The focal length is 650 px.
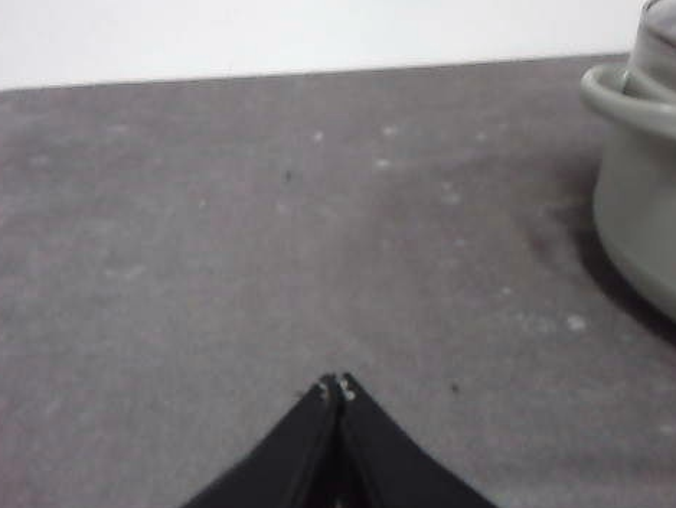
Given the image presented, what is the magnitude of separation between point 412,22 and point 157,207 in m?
0.426

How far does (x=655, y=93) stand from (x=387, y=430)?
257mm

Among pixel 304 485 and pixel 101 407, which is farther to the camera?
pixel 101 407

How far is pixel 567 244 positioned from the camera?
1.364 ft

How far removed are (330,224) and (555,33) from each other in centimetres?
49.2

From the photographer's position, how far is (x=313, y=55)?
768 mm

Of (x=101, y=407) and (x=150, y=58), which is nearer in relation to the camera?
(x=101, y=407)

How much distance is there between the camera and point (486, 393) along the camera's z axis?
1.000 ft

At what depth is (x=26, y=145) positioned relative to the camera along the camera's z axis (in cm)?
59.8

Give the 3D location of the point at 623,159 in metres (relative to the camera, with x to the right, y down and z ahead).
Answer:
(0.144, -0.048, 0.333)

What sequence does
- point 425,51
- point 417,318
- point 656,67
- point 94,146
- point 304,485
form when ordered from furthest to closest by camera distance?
1. point 425,51
2. point 94,146
3. point 417,318
4. point 656,67
5. point 304,485

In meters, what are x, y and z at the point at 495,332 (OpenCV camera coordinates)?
(0.082, 0.041, 0.343)

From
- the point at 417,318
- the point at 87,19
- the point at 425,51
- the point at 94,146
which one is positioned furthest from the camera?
the point at 425,51

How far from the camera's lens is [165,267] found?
0.406 metres

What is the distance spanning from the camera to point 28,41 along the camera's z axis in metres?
0.730

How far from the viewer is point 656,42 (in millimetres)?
305

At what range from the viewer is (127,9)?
28.51 inches

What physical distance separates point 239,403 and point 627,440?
170 millimetres

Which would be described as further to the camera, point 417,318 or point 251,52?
point 251,52

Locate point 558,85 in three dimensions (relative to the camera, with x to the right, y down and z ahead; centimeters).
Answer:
(22.9, -17.4, 68.4)

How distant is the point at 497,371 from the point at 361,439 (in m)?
0.230

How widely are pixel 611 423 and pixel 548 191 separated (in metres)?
0.229

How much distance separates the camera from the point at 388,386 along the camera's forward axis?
310mm
